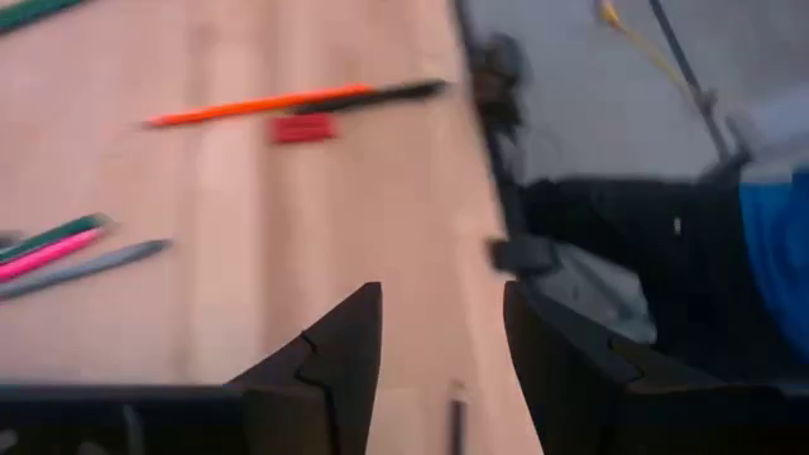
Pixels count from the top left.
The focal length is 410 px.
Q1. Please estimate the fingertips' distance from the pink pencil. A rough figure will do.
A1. 25 cm

